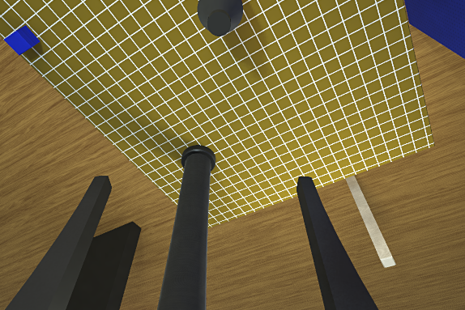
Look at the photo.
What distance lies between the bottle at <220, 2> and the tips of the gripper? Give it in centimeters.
32.2 centimeters
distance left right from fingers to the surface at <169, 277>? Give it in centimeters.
left by 7.1 centimeters
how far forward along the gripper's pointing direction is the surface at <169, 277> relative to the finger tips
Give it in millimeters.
118 millimeters
